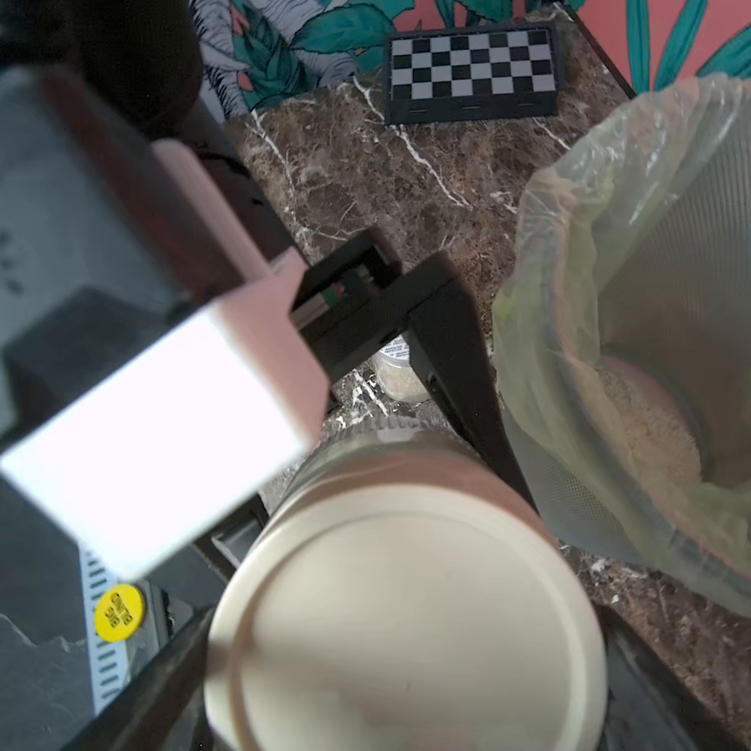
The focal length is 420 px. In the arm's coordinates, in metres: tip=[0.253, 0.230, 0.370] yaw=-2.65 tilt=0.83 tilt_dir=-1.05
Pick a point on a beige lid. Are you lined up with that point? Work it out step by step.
Beige lid: at (401, 625)
Where the gripper would land if lowered straight down: (401, 625)
Error right in the image ≈ 0.000 m
Error up in the image ≈ 0.002 m
Image right, in the arm's axes = (cos(yaw), sin(yaw)) = (cos(-2.65), sin(-2.65)) = (-0.882, -0.472)
Image up, in the arm's axes = (-sin(yaw), cos(yaw)) = (0.472, -0.882)
Move = error right · image right + error up · image up = 0.000 · (-0.882, -0.472) + 0.002 · (0.472, -0.882) = (0.001, -0.002) m
Target = tip + move = (0.253, 0.230) + (0.001, -0.002) = (0.254, 0.228) m
Length of the move = √(0.001² + (-0.002)²) = 0.002 m
Lined up (within 0.02 m)? 0.002 < 0.02, so yes
